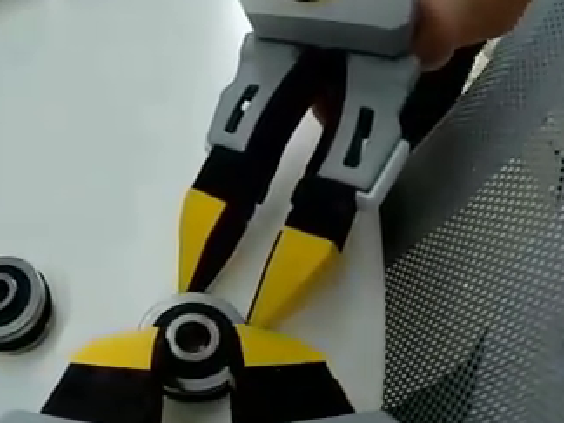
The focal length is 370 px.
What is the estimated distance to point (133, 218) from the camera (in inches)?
7.12

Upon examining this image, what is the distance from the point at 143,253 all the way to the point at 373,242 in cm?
11.9

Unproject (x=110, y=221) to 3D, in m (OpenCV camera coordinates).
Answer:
(-0.088, 0.007, 0.176)

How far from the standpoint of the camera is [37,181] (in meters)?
0.185

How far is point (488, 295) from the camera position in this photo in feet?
0.520

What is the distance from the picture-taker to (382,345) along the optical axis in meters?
0.157

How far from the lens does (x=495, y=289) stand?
156 millimetres

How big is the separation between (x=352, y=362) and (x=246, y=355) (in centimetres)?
7.1

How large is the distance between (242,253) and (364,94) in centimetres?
9.3

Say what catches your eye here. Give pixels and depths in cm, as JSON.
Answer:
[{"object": "wheel", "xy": [192, 338], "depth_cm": 12.7}]

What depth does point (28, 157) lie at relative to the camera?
0.645 ft

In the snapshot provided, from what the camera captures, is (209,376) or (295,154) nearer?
(209,376)

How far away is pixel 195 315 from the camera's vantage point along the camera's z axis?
0.131 metres

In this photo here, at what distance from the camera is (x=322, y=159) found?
0.473ft

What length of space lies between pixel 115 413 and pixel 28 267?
0.098 metres

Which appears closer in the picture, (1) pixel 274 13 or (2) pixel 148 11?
(1) pixel 274 13

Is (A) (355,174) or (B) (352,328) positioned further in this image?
(B) (352,328)

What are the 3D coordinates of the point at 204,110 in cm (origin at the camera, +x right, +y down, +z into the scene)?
(-5.6, -7.3, 25.6)
